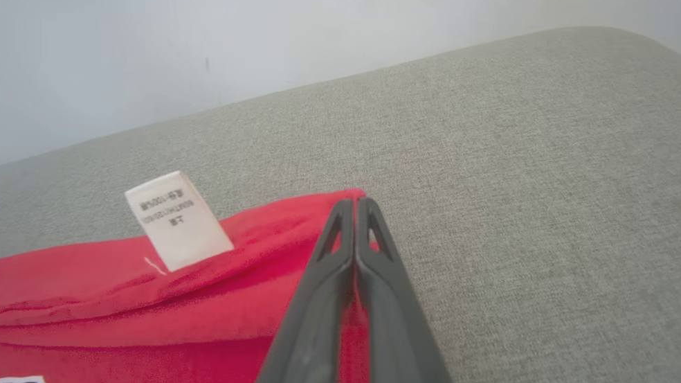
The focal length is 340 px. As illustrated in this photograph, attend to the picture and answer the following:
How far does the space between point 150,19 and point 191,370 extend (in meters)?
0.457

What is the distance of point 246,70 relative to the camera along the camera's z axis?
0.484 metres

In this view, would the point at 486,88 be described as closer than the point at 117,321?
No

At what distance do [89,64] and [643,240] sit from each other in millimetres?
613

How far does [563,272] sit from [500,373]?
50 mm

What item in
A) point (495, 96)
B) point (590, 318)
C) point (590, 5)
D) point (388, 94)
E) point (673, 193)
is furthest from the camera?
point (590, 5)

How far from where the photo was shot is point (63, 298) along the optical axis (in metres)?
0.173

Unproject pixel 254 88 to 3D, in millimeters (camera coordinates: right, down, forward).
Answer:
(-122, -147, 499)

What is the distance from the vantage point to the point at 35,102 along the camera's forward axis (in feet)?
1.686

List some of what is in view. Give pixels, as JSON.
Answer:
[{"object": "white care label", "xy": [177, 219]}]

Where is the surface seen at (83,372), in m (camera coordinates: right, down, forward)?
(-0.114, 0.080, 0.154)

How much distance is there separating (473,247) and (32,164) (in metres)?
0.443

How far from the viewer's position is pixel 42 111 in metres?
0.523

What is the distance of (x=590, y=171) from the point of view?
0.165 metres

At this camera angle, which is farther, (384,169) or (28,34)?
(28,34)

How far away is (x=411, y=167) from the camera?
196mm

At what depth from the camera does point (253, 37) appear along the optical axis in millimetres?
458

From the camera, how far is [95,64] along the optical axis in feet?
1.580
